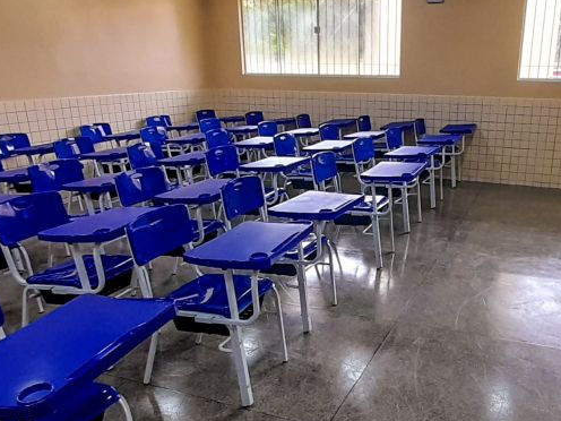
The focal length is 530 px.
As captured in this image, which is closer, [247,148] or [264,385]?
[264,385]

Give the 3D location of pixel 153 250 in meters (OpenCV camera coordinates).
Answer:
(-0.62, 0.20, 2.52)

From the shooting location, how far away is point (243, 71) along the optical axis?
8732mm

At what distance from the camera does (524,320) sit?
3.39 m

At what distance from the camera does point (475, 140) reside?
749 cm

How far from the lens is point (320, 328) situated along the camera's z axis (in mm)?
3246

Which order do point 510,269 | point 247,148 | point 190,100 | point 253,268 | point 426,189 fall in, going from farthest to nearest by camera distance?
point 190,100, point 426,189, point 247,148, point 510,269, point 253,268

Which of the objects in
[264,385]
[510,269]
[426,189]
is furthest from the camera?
[426,189]

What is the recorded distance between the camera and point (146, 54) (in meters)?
7.56

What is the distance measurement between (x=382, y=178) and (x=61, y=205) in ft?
7.84

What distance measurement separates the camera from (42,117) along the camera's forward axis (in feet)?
19.8

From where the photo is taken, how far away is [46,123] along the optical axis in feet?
20.0

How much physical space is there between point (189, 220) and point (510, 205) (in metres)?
4.62

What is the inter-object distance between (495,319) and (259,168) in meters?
2.12

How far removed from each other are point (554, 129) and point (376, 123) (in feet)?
7.46

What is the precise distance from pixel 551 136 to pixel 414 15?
94.0 inches

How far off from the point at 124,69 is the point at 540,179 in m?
5.76

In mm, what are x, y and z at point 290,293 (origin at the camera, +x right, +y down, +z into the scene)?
(62, 596, 3772)

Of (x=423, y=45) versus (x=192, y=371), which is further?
(x=423, y=45)

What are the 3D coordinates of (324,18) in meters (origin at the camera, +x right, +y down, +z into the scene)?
(0.64, -2.89, 8.14)

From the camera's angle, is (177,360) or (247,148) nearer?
(177,360)

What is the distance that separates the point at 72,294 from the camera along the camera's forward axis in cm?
263

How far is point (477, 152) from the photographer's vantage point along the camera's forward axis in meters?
7.50
